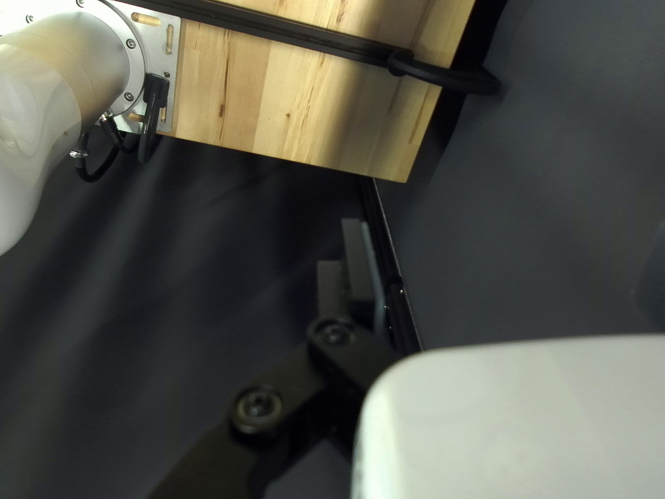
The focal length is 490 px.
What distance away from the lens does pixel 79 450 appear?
504 mm

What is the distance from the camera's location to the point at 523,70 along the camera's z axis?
1.777 ft

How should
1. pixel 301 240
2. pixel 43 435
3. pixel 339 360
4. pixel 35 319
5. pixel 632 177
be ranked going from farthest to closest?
pixel 301 240 > pixel 35 319 > pixel 43 435 > pixel 632 177 > pixel 339 360

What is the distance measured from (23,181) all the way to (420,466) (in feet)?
1.022

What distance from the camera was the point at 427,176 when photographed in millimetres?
745

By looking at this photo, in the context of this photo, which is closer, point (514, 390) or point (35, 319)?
point (514, 390)

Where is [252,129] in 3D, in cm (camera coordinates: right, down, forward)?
(-9.2, -13.8, 55.7)

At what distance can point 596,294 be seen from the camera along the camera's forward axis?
1.408ft

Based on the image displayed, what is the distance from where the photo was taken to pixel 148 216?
75.4 cm

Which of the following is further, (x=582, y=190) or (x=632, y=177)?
(x=582, y=190)

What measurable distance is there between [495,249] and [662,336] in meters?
0.505

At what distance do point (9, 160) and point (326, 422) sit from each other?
0.278 meters

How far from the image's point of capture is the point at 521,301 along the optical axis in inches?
20.55

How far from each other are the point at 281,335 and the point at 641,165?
1.462ft

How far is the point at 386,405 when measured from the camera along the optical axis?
0.240 feet

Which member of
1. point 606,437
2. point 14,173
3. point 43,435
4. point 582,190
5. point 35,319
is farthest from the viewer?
point 35,319

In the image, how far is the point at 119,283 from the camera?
2.152 ft

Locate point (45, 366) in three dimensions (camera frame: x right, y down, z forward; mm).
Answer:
(-335, 136, 555)

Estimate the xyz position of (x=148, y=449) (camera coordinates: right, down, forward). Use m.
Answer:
(-0.198, 0.216, 0.520)

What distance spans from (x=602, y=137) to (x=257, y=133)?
344 mm

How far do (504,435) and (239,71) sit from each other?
51.5 cm

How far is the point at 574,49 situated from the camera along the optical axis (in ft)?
1.551

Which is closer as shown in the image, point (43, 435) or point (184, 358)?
point (43, 435)
